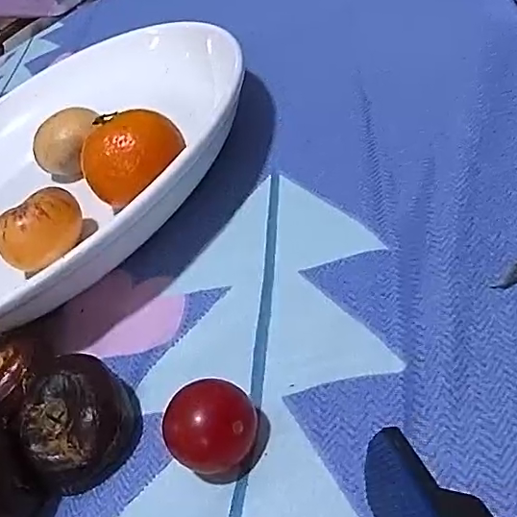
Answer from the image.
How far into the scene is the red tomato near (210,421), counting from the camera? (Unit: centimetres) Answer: 15.7 centimetres
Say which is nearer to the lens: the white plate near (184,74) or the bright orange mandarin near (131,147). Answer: The bright orange mandarin
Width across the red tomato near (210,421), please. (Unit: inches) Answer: 1.0 inches
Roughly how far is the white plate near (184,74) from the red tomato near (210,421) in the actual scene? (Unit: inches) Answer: 9.3 inches
